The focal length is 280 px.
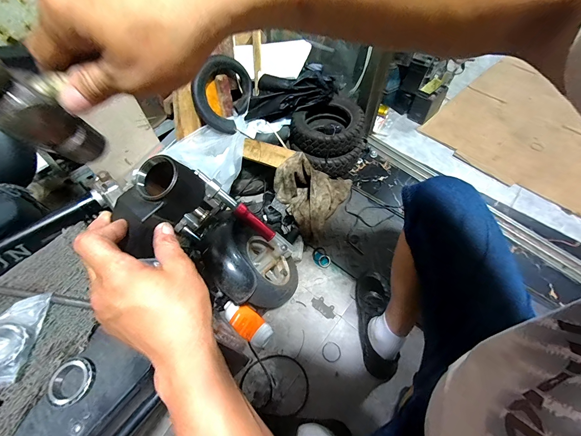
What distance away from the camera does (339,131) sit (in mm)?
909

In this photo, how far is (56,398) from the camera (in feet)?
0.916

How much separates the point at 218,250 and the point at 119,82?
1.821ft

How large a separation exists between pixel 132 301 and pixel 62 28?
192mm

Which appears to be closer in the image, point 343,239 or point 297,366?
point 297,366

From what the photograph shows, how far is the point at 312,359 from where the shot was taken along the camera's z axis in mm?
779

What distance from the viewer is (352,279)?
0.901 m

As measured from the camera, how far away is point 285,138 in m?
1.044

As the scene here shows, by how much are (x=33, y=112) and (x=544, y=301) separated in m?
1.114

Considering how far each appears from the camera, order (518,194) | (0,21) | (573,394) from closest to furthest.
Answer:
(573,394) < (0,21) < (518,194)

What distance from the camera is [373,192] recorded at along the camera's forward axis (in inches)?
39.61

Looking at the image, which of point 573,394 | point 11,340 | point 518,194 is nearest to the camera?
point 573,394

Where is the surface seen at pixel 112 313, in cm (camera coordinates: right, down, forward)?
(-15.0, 8.0, 23.4)

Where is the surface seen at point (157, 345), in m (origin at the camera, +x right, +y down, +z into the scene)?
(-0.112, 0.108, 0.235)

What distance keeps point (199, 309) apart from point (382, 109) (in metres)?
1.164

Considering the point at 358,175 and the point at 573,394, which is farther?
the point at 358,175

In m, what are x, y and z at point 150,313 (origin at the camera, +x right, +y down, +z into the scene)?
(-0.116, 0.079, 0.231)

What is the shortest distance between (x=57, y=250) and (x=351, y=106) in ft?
3.056

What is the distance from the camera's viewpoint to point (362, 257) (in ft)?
2.997

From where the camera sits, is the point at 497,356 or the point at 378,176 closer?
the point at 497,356

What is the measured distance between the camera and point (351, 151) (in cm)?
97.5

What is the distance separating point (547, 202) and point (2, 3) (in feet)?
5.221

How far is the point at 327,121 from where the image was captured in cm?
105.8
